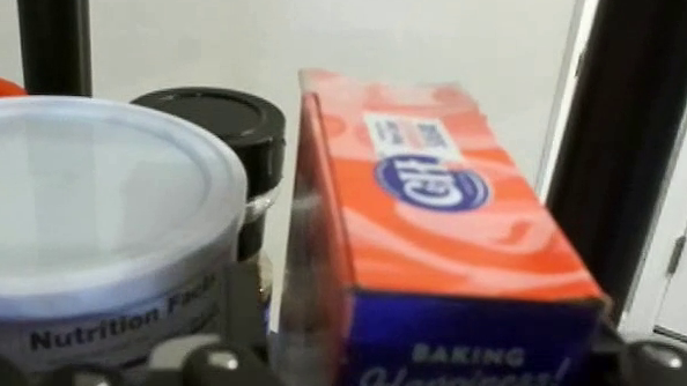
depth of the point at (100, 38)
59.5 centimeters

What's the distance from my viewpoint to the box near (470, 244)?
13.4 centimeters

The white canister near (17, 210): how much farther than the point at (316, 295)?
3.7 centimeters

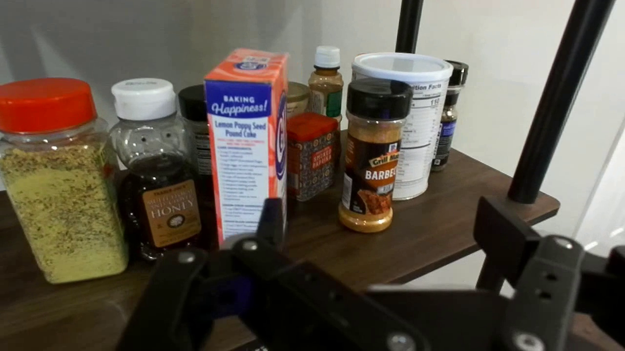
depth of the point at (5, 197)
37.2 centimeters

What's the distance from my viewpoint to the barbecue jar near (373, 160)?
31.0 centimeters

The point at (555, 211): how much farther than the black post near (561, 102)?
5.4 centimeters

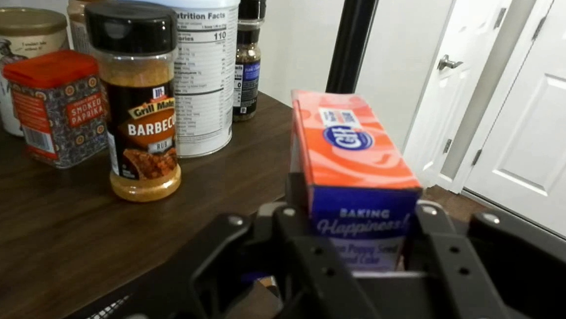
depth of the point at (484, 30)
171.4 centimeters

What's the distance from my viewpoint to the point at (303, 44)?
88.2 centimeters

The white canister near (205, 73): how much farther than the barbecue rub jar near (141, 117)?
5.6 centimeters

